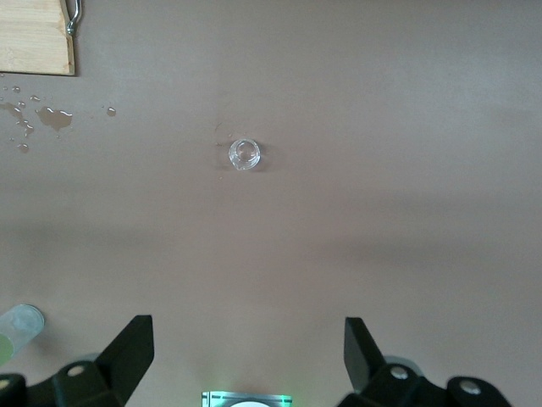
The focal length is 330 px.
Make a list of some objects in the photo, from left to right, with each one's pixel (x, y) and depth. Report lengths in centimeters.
- clear glass cup: [21, 324]; 61.8 cm
- wooden cutting board: [34, 38]; 51.4 cm
- clear glass cup: [244, 154]; 57.8 cm

